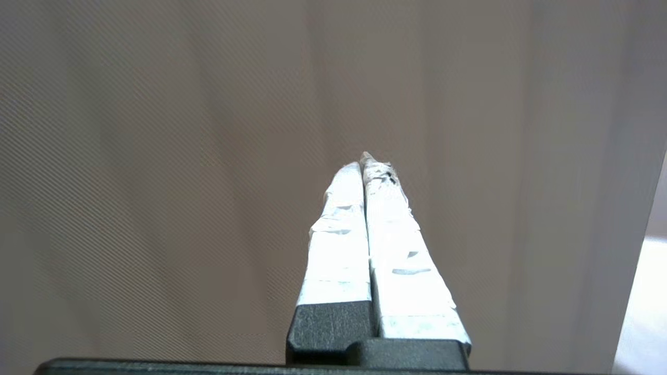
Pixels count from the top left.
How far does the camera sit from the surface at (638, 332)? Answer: 0.355 m
